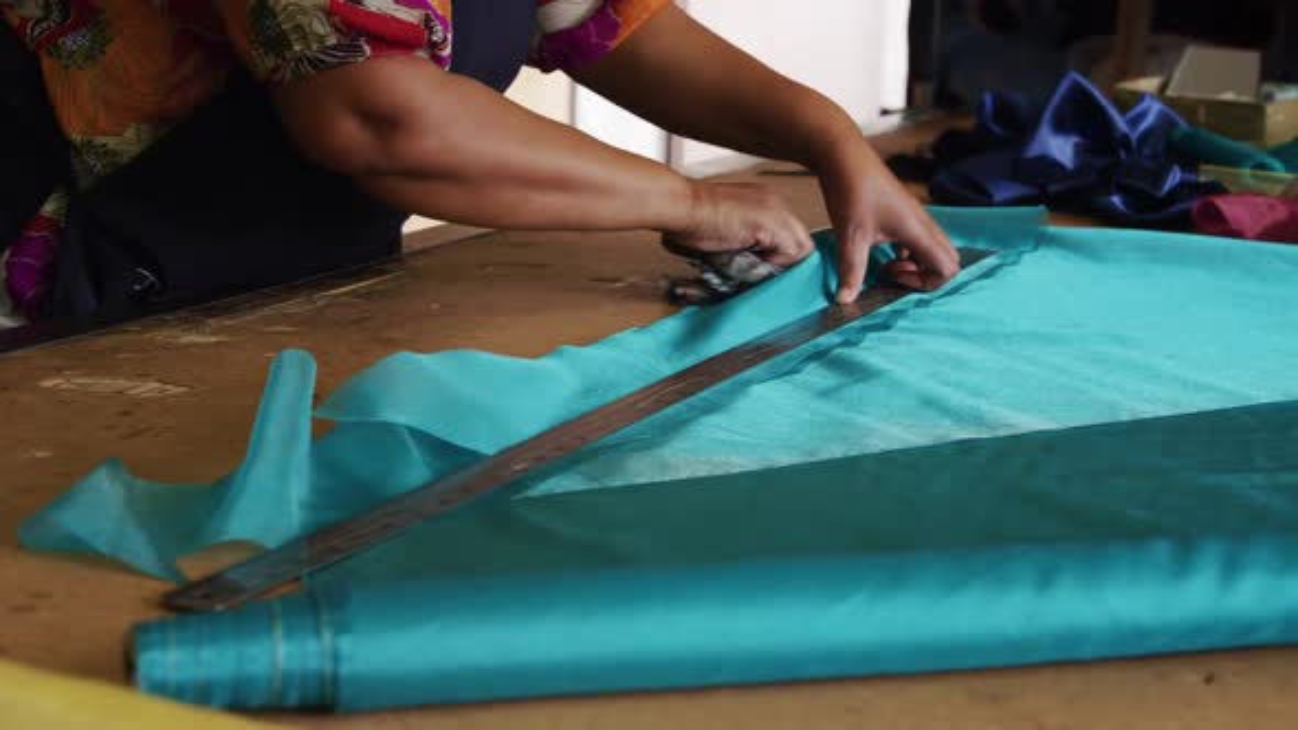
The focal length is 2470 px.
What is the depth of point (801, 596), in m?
1.210
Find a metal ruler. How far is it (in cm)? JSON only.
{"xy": [513, 460], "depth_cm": 140.5}
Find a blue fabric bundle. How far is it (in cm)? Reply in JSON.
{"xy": [1072, 159], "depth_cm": 238.9}
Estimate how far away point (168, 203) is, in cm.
178.8
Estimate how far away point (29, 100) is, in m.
1.770
